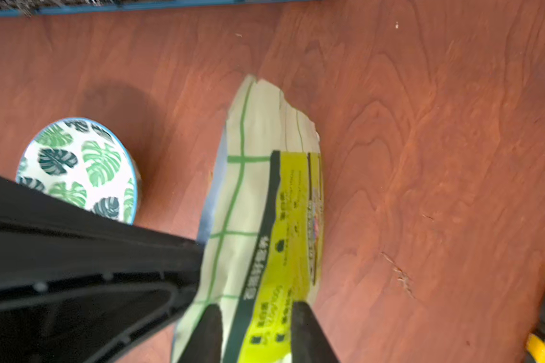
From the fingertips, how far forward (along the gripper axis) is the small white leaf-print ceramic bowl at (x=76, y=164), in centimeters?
approx. 21.7 cm
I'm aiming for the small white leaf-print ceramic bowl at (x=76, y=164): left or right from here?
left
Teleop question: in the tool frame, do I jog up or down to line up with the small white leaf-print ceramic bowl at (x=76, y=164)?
down
